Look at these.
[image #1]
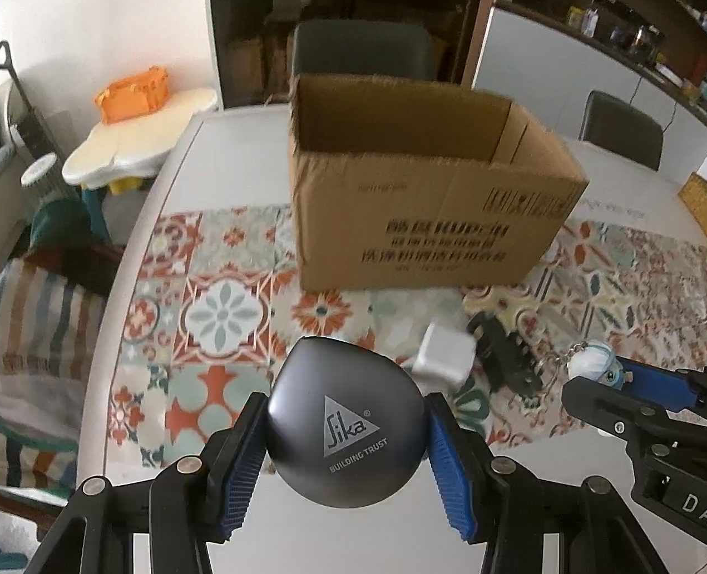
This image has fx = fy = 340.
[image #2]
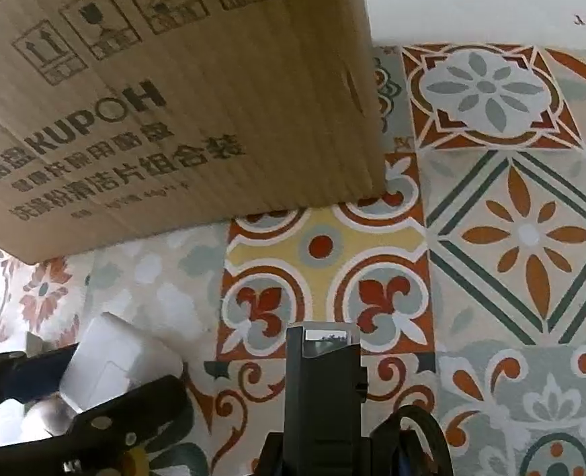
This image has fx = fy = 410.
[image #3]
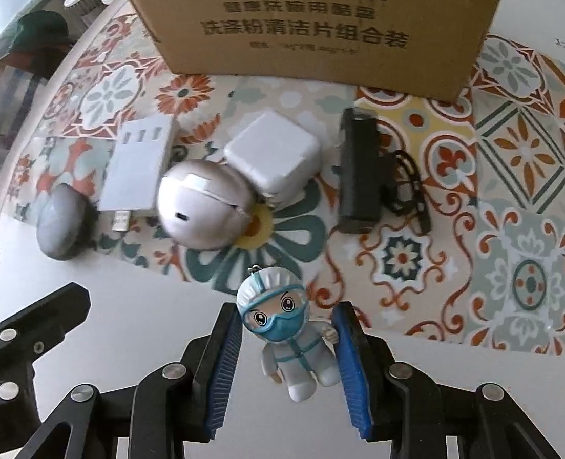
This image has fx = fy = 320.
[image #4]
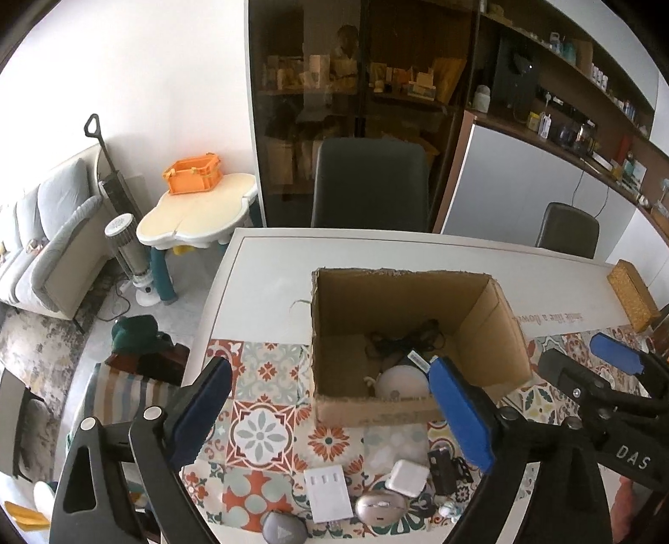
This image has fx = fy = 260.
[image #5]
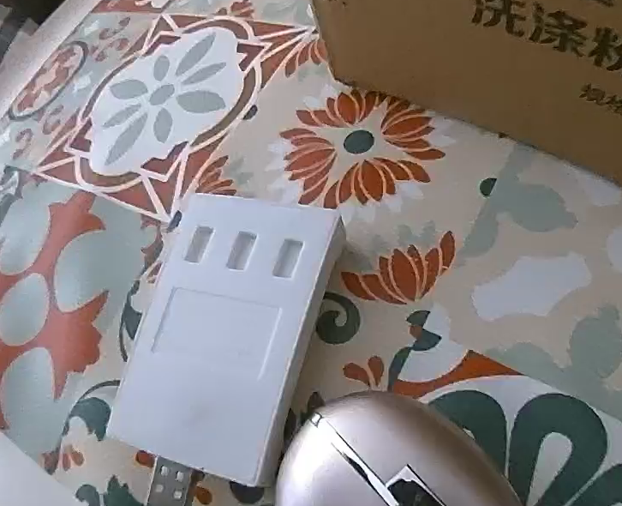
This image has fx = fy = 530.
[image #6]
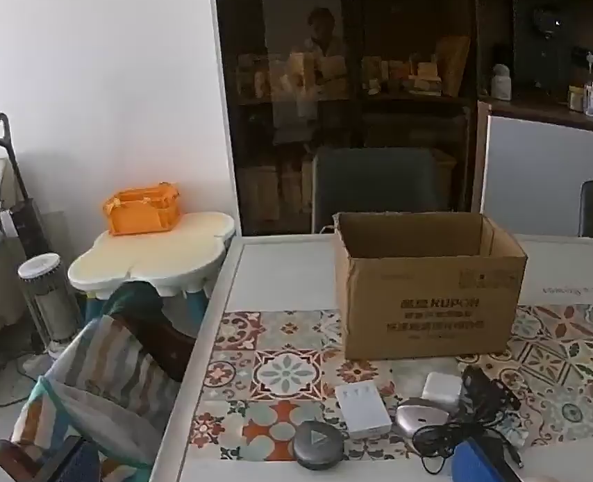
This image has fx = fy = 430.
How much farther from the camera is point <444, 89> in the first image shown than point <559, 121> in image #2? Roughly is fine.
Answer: 11 centimetres
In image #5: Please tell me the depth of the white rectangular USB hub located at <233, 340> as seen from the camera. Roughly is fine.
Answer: 13 centimetres
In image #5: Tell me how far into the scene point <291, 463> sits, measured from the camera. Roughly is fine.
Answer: 11 centimetres
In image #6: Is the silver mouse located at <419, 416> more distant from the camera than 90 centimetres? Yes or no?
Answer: no
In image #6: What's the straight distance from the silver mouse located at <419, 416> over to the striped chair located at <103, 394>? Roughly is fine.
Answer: 39 centimetres
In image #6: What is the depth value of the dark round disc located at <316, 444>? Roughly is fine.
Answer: 39 centimetres
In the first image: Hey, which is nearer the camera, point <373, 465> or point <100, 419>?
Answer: point <373, 465>
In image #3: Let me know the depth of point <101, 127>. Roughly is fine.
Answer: 24 centimetres
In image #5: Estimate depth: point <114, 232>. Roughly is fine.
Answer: 18 centimetres
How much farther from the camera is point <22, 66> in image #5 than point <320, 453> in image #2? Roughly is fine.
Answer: 17 centimetres
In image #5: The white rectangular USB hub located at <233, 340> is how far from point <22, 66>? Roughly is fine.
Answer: 24 centimetres
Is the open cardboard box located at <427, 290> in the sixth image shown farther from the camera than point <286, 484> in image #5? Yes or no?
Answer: yes
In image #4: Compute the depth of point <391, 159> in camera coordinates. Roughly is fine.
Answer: 79 centimetres
